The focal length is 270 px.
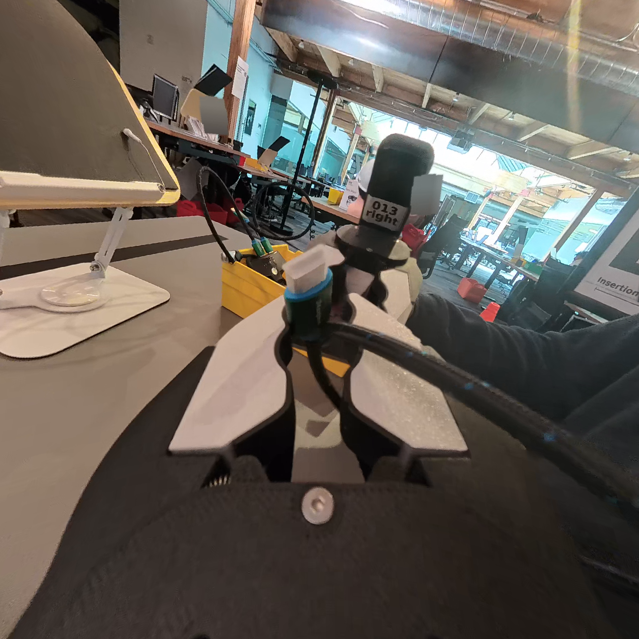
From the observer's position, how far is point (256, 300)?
18.08 inches

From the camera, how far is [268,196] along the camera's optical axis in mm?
4434

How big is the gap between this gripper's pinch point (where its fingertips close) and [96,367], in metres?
0.32

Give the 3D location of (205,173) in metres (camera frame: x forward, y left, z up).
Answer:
(3.144, 1.333, 1.715)

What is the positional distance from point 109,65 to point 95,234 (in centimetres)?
32.1

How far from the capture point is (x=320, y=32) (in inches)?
139.90

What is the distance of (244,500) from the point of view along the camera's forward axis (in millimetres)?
50

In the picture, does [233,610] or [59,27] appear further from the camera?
[59,27]

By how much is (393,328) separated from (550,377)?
0.41 meters

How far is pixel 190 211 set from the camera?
2.65m

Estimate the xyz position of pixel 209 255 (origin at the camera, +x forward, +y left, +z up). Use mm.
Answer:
(690, 283, 164)

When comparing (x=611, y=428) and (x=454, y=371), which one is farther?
(x=611, y=428)

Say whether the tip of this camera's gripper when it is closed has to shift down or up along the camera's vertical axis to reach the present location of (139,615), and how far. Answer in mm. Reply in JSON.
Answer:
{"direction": "down", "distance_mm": 52}

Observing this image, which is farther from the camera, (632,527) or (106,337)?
(106,337)

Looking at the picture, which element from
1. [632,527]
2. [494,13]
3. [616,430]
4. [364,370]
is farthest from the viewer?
[494,13]

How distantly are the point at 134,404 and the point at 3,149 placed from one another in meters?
0.27

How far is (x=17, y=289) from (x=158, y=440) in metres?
0.49

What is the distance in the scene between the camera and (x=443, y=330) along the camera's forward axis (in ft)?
1.13

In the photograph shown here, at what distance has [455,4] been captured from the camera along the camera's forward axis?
269.5cm

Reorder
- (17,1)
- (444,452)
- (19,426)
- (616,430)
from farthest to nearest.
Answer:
(17,1) → (616,430) → (19,426) → (444,452)

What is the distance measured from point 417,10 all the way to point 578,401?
4183 millimetres

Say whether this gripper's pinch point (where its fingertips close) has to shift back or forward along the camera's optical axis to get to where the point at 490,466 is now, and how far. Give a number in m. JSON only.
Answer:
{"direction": "back", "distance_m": 0.084}

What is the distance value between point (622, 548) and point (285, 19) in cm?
545.0

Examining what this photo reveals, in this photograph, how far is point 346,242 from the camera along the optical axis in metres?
0.24

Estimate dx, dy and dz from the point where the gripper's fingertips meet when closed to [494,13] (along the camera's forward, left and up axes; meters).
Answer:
(2.507, -1.728, 3.018)

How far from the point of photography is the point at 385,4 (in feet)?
9.34

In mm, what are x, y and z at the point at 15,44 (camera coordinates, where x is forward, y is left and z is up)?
(291, 330, 299)
